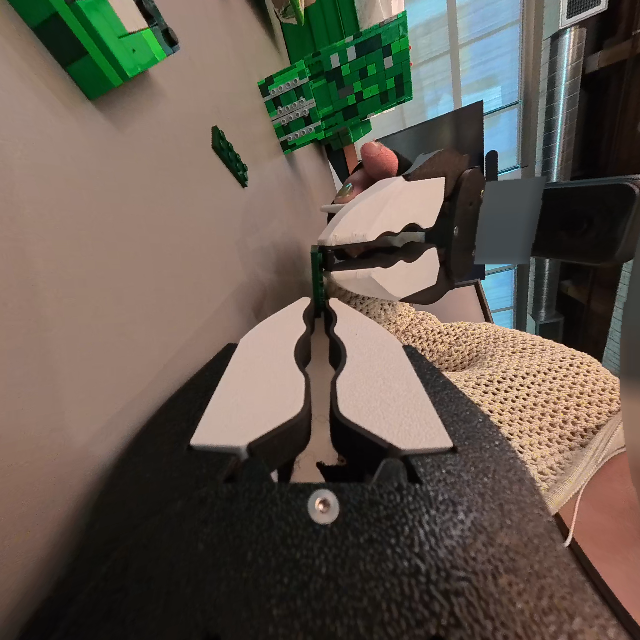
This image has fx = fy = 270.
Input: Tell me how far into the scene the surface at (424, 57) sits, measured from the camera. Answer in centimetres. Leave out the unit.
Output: 318.6
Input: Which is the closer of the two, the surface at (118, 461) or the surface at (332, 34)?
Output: surface at (118, 461)
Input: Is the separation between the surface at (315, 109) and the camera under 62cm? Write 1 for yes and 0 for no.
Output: 1
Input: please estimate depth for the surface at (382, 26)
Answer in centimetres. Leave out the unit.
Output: 24.2
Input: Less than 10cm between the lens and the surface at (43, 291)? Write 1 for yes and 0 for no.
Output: 1
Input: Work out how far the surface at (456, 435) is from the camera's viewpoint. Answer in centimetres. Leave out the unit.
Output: 6.6
